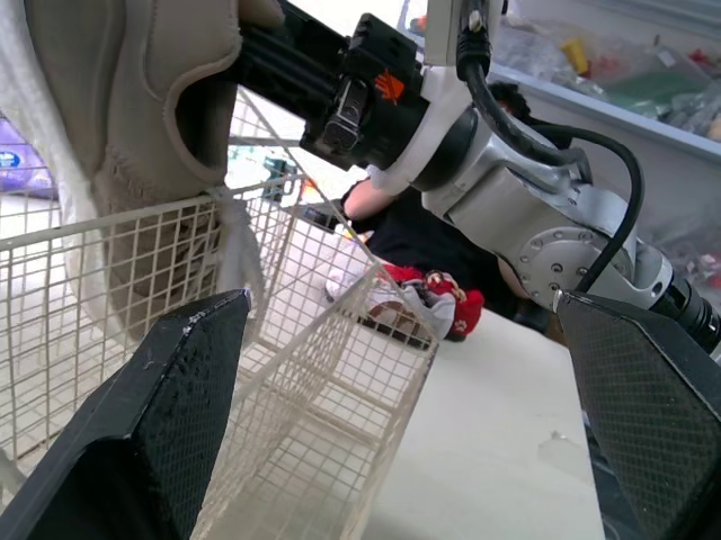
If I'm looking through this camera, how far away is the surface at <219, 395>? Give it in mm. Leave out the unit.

82

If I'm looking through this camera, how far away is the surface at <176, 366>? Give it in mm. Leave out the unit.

65

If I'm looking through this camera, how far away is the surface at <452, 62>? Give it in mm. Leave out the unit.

155

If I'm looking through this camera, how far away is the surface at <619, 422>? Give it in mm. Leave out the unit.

76

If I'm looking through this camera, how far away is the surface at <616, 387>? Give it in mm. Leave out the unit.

77

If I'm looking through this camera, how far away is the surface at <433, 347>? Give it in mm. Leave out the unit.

327

